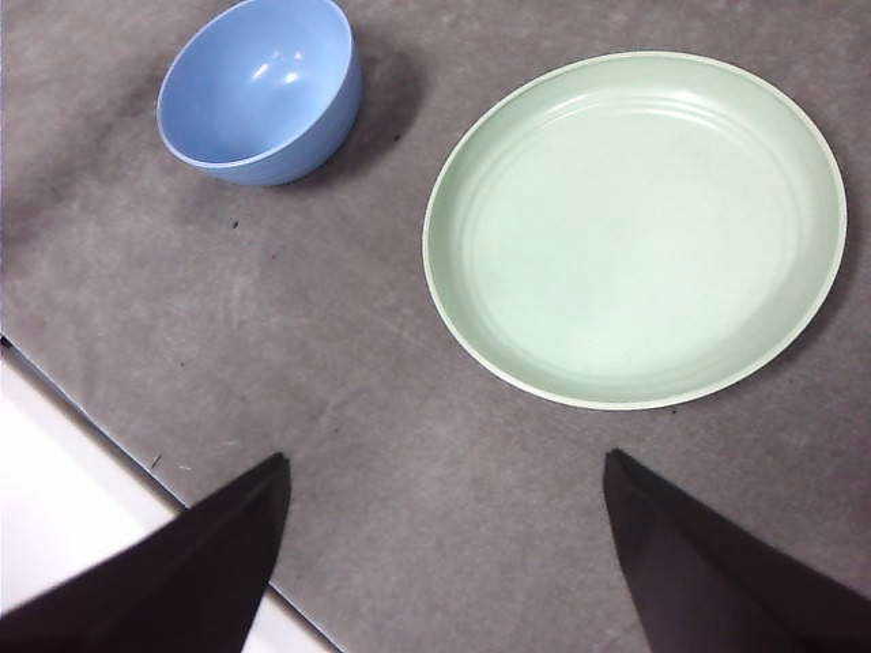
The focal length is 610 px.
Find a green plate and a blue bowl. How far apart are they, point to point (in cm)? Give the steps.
Green plate: pixel (636, 225), depth: about 32.6 cm
Blue bowl: pixel (259, 102), depth: about 44.3 cm
Gap across the image: about 25.8 cm
Depth gap = 44.3 - 32.6 = 11.7 cm
Total distance = sqrt(gap across the image^2 + depth gap^2) = sqrt(25.8^2 + 11.7^2) = 28.3 cm
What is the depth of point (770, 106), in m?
0.308
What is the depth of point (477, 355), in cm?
30.8
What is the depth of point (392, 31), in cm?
43.9
